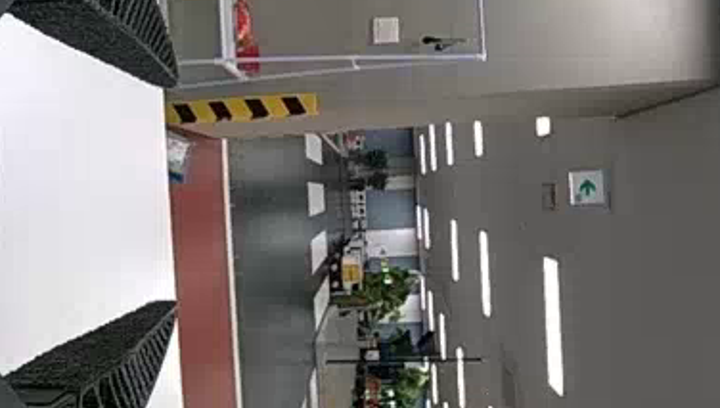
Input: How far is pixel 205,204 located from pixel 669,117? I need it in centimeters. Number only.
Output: 287.0
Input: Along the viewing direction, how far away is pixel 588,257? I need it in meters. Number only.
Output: 3.332
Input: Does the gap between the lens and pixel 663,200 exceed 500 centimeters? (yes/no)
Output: no
